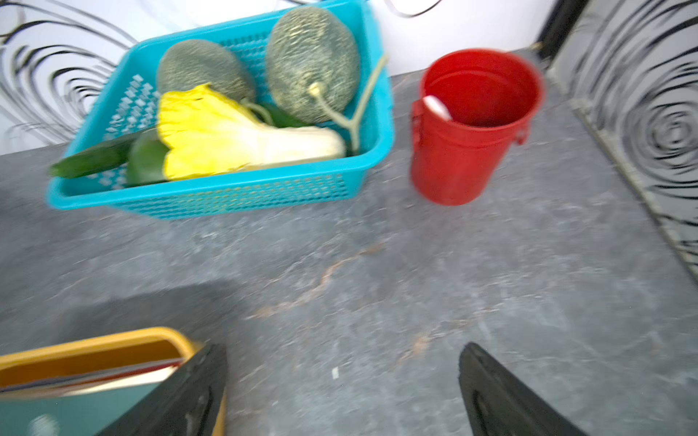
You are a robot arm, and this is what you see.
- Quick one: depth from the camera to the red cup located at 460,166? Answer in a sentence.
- In this image, the depth of the red cup located at 460,166 is roughly 9.2in.
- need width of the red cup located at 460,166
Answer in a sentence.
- The red cup located at 460,166 measures 3.6in across.
